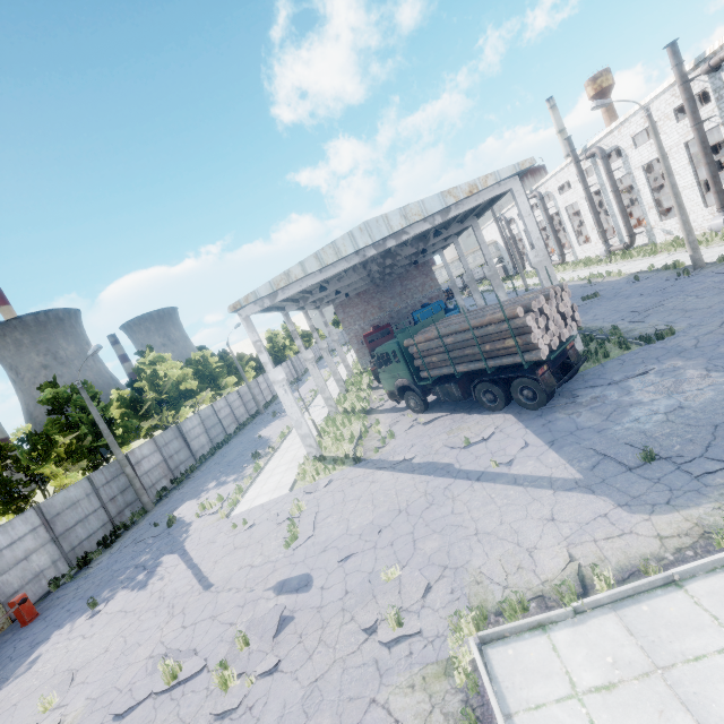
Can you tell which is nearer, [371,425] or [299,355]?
[371,425]

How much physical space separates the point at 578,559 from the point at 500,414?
286 inches

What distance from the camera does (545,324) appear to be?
11742 mm

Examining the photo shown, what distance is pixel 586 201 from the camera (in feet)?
132

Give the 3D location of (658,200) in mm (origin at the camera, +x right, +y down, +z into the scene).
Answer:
(26429, -14347, 32219)

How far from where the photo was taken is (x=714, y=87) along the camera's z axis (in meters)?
23.4

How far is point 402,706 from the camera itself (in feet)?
17.5

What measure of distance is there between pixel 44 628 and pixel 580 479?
18.6m

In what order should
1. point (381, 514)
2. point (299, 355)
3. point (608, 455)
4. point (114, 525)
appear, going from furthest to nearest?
point (299, 355)
point (114, 525)
point (381, 514)
point (608, 455)

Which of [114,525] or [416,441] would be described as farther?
[114,525]

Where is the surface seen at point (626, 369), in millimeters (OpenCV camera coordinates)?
(8939, 249, 12250)

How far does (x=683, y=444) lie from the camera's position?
25.7ft

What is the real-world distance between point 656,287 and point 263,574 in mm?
23511

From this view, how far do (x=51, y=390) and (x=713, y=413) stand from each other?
33575 millimetres

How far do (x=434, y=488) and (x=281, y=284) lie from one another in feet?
34.6

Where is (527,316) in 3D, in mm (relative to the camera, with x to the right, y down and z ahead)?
(5068, -1401, 11070)

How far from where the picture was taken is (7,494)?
19.7 metres

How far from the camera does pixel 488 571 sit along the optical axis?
6871 millimetres

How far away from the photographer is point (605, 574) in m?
5.61

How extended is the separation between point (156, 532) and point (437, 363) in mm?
15824

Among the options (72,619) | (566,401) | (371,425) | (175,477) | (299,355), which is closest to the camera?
(566,401)

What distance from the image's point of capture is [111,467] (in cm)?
2206

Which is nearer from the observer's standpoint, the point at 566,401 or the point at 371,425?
the point at 566,401
